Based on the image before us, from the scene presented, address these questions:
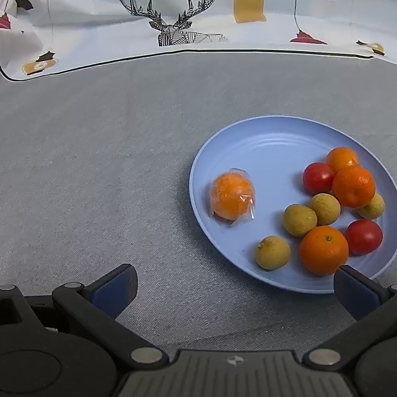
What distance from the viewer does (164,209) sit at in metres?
0.269

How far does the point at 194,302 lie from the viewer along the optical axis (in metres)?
0.216

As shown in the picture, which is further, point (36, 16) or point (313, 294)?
point (36, 16)

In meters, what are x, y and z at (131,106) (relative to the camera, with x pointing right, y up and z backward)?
(-0.085, 0.113, -0.360)

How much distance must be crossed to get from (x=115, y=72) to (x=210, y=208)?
28.5 cm

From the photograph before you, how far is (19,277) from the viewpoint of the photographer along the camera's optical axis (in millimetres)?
221

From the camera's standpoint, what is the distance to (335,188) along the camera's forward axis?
24.5 cm

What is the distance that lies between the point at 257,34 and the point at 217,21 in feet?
0.268

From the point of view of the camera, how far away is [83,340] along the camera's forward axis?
6.5 centimetres

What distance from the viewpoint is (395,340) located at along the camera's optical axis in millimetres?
57

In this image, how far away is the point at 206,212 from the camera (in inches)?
10.02

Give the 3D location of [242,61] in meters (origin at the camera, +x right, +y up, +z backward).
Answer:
(0.063, 0.211, -0.431)

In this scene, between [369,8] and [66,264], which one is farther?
[369,8]

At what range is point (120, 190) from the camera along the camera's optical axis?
28.1 cm

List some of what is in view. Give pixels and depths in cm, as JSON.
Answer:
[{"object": "plate", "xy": [246, 150], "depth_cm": 30.5}]

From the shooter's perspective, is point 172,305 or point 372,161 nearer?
point 172,305

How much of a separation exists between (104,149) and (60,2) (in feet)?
1.159

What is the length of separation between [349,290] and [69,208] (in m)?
0.242
